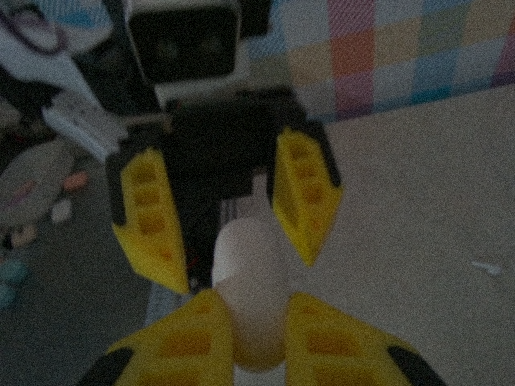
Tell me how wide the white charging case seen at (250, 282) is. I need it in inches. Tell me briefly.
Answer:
0.7 inches
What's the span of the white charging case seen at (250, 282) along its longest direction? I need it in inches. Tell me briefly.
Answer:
1.7 inches end to end.
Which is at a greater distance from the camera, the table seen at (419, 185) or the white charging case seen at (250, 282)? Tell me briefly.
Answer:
That would be the table.
